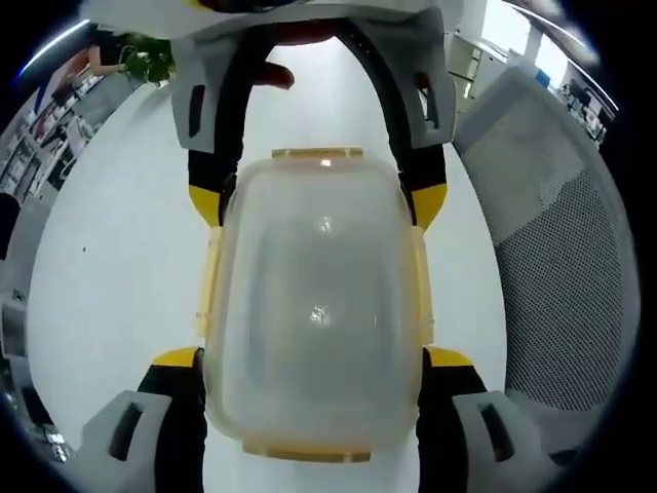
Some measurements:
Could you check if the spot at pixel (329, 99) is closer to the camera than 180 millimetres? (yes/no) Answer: No.
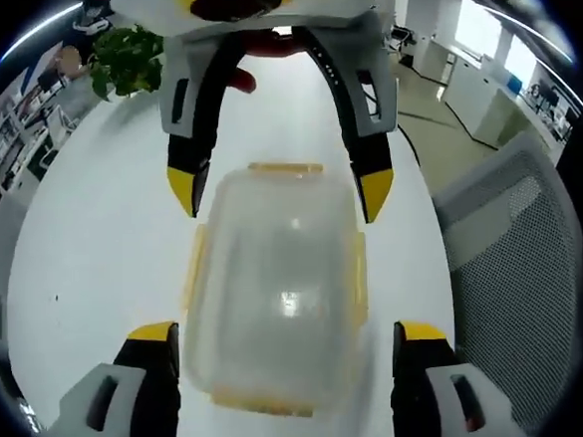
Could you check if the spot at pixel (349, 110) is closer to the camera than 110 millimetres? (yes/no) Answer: Yes.
